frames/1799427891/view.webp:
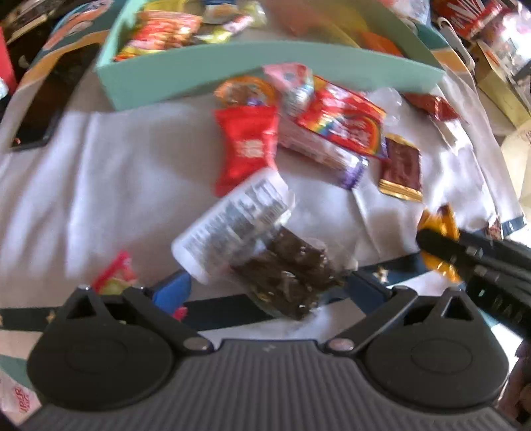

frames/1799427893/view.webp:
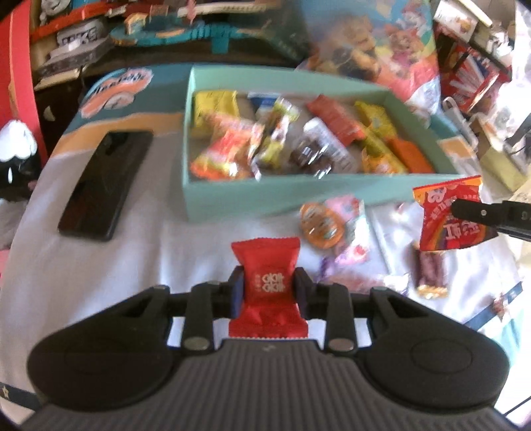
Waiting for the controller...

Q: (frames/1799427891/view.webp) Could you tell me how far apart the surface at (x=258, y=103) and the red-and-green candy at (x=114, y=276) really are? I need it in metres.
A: roughly 0.172 metres
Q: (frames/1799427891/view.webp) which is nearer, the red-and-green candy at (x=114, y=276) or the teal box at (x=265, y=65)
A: I'd say the red-and-green candy.
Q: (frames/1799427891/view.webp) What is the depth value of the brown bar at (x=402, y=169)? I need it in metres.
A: It's 0.206 metres away.
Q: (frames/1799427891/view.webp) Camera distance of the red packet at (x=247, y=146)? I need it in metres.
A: I'd say 0.173 metres.
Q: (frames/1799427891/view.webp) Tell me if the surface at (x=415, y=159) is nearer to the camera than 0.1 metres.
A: No
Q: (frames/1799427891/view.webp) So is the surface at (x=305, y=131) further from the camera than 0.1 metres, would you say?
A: Yes
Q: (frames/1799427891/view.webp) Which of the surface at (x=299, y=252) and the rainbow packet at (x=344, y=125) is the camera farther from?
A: The rainbow packet at (x=344, y=125) is farther.
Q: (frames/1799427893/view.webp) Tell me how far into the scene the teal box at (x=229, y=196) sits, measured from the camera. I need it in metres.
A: It's 0.213 metres away.
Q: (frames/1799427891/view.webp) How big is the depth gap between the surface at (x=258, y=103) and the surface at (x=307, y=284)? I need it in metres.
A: 0.043 metres more distance.
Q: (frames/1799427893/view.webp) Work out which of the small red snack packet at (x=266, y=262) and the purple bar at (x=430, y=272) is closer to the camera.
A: Closer: the small red snack packet
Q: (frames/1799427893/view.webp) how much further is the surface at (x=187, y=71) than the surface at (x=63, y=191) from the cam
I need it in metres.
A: Approximately 0.182 metres.
